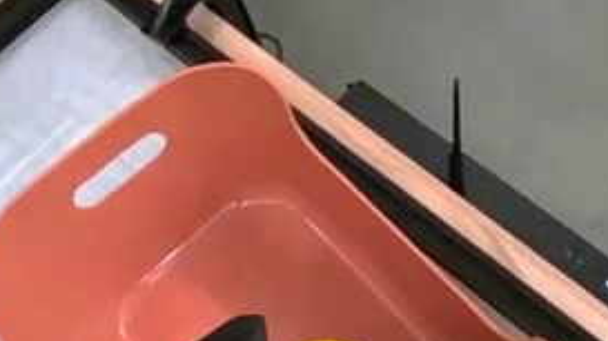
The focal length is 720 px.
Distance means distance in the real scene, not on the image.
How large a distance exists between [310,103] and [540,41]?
3.925 feet

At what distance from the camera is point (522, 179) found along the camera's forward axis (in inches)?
56.46

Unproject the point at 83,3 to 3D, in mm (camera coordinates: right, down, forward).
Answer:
(-175, -134, 613)

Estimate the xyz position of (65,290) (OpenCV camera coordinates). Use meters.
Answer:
(-0.135, 0.070, 0.426)

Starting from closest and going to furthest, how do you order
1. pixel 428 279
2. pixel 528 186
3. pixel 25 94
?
pixel 428 279
pixel 25 94
pixel 528 186

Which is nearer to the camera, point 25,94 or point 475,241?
point 475,241

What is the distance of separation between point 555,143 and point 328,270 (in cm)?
112.1

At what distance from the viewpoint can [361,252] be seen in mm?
453

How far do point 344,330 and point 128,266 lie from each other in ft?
0.47

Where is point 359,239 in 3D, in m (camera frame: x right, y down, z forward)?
(0.036, 0.043, 0.446)

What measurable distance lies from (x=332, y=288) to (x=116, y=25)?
28.6 cm

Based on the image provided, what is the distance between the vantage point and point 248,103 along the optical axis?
1.388 feet

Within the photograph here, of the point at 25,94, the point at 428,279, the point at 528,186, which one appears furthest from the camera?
the point at 528,186

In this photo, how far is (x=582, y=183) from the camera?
1.41 meters

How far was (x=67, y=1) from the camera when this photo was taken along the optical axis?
24.32 inches

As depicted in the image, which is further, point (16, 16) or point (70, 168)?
point (16, 16)

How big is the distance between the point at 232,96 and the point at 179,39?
16.3 centimetres

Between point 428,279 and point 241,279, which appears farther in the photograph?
point 241,279

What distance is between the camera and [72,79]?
57.9cm

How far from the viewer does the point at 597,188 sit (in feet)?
4.58

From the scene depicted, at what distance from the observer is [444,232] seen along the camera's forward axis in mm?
455

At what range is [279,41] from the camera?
5.581 feet

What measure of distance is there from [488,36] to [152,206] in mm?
1299
